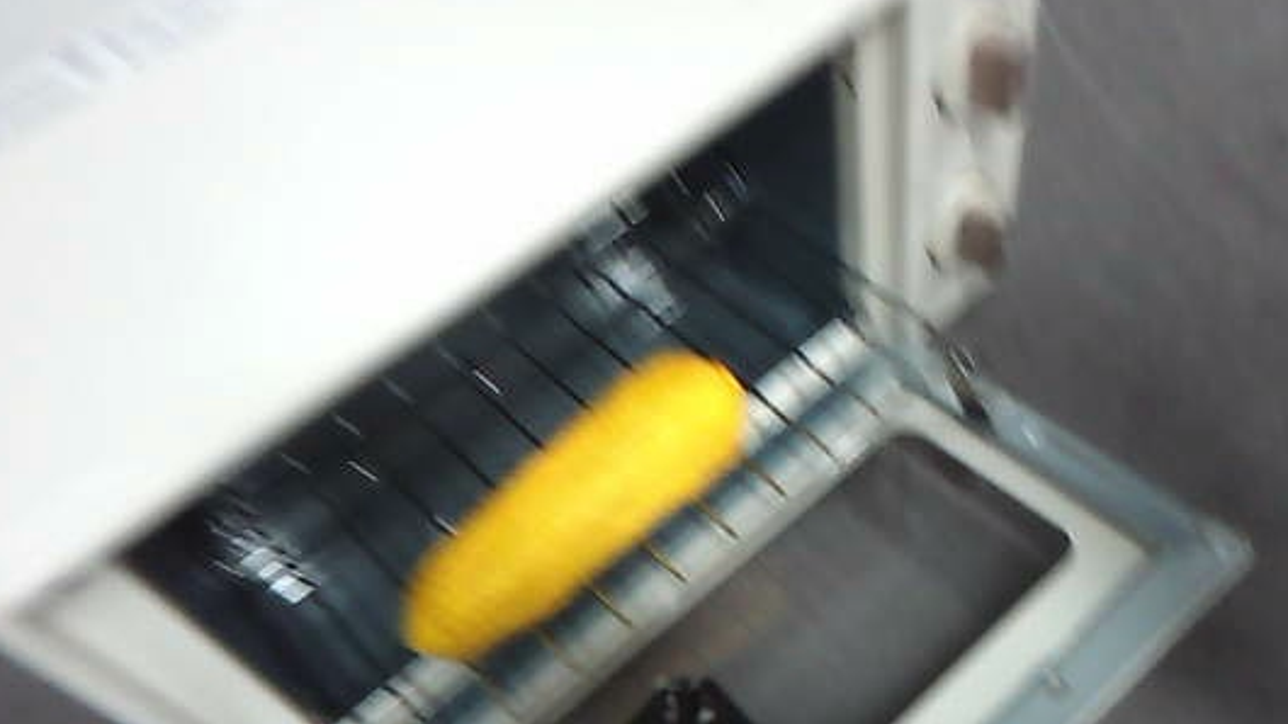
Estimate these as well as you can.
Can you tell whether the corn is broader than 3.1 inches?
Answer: No.
